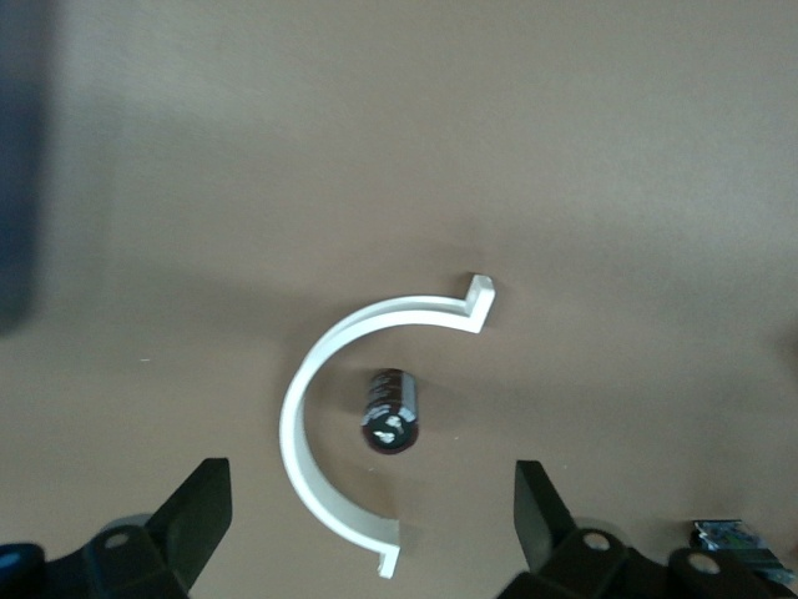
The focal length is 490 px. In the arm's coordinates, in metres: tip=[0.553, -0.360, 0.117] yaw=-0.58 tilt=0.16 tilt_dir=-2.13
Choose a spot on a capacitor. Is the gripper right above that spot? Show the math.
Capacitor: pixel (389, 424)
Where the gripper would land: (384, 358)
Offset right in the image: about 0.004 m
Offset up in the image: about -0.017 m
Image right, in the arm's axes = (cos(yaw), sin(yaw)) = (cos(-0.58), sin(-0.58)) = (0.836, -0.548)
Image up, in the arm's axes = (-sin(yaw), cos(yaw)) = (0.548, 0.836)
Move = offset right * image right + offset up * image up = 0.004 * (0.836, -0.548) + (-0.017) * (0.548, 0.836) = (-0.006, -0.016) m
New position = tip + move = (0.553, -0.360) + (-0.006, -0.016) = (0.547, -0.376) m
Distance to move = sqrt((-0.006)^2 + (-0.016)^2) = 0.017 m
Lined up (within 0.02 m)? 0.017 < 0.02, so yes
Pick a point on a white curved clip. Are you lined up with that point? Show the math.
White curved clip: pixel (372, 530)
Where the gripper would land: (384, 358)
Offset right in the image: about -0.011 m
Offset up in the image: about -0.110 m
Image right, in the arm's axes = (cos(yaw), sin(yaw)) = (cos(-0.58), sin(-0.58)) = (0.836, -0.548)
Image up, in the arm's axes = (-sin(yaw), cos(yaw)) = (0.548, 0.836)
Move = offset right * image right + offset up * image up = -0.011 * (0.836, -0.548) + (-0.110) * (0.548, 0.836) = (-0.069, -0.086) m
New position = tip + move = (0.553, -0.360) + (-0.069, -0.086) = (0.484, -0.446) m
Distance to move = sqrt((-0.069)^2 + (-0.086)^2) = 0.110 m
Lined up (within 0.02 m)? 0.110 >= 0.02, so no
